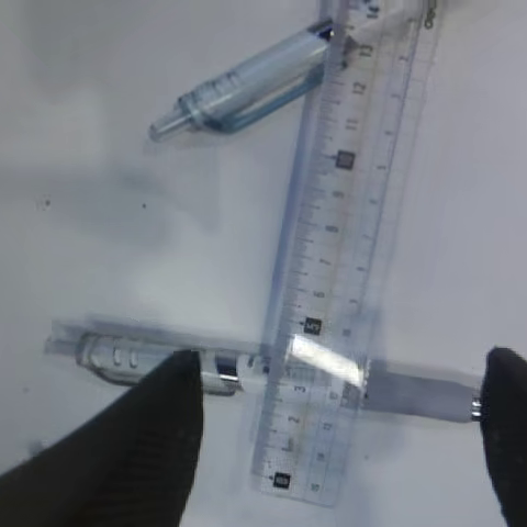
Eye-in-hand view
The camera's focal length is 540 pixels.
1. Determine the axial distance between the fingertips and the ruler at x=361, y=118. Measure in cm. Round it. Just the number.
6
